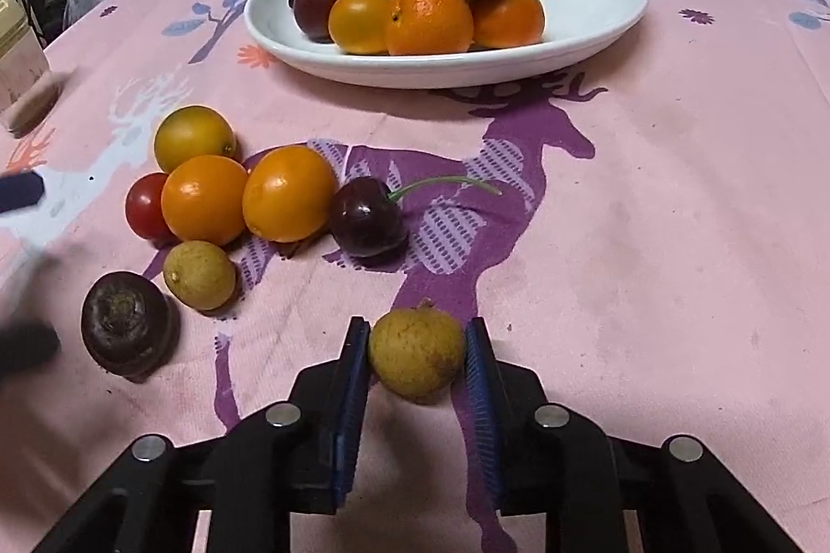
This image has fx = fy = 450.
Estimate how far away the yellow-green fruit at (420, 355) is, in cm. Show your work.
Actual size ≈ 2.5 cm
Opposite edges: (397, 308), (438, 390)
Apparent size = √((438 − 397)² + (390 − 308)²) = 92 px
Depth = focal length × actual size ÷ apparent size = 450 × 2.5 ÷ 92 = 12.2 cm
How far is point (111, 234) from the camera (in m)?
0.19
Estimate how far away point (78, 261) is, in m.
0.18
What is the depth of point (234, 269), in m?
0.16
